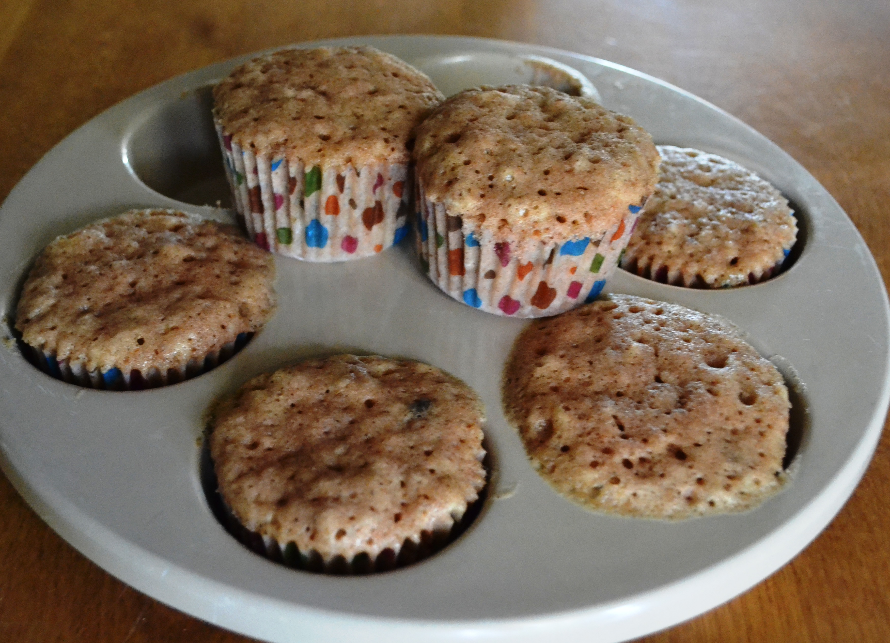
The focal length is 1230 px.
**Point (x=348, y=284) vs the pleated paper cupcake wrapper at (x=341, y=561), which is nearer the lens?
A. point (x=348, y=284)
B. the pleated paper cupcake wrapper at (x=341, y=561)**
B

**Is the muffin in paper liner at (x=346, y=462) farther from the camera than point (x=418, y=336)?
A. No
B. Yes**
A

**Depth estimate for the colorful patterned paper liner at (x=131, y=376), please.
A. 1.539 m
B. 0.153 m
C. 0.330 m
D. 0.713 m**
C

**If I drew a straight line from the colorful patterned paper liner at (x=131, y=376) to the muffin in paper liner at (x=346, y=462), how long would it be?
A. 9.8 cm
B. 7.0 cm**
B

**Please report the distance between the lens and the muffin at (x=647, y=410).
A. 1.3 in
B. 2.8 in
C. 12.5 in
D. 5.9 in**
C

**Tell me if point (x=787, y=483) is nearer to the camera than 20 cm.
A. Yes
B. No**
B

